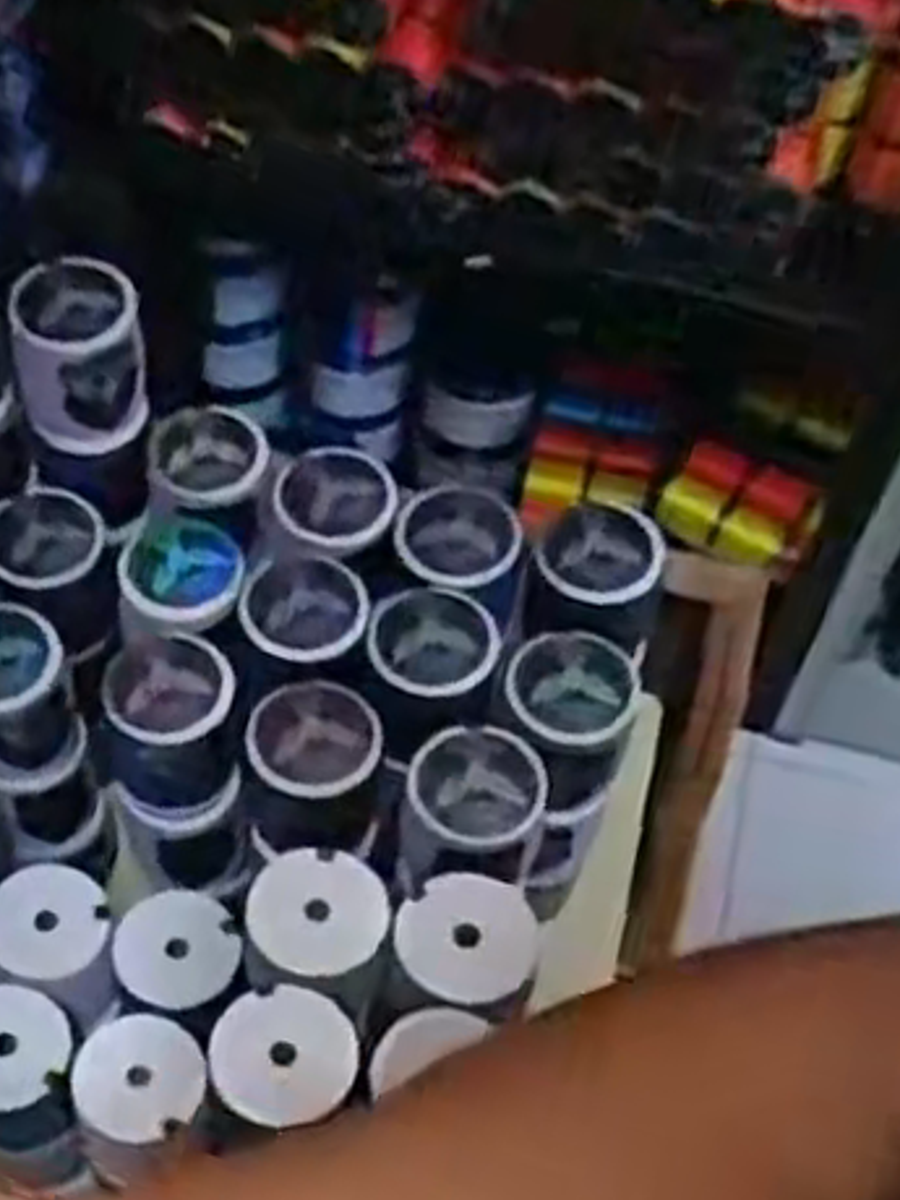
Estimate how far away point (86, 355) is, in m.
0.71
